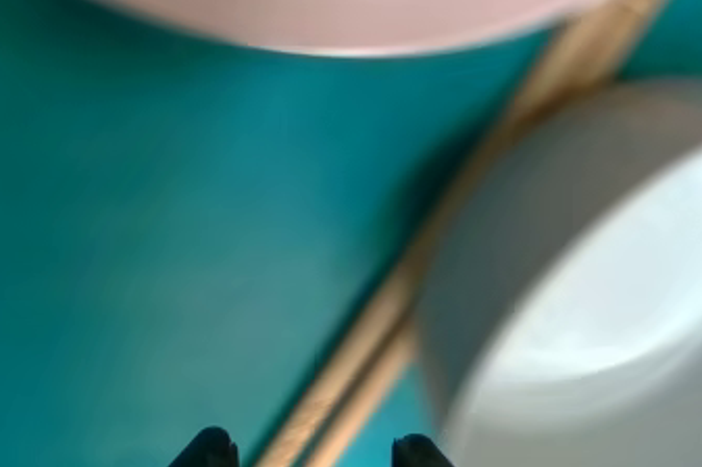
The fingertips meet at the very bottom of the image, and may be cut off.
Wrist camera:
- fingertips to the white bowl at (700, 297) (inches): 5.1
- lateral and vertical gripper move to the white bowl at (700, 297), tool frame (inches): 4.0 right, 0.9 down
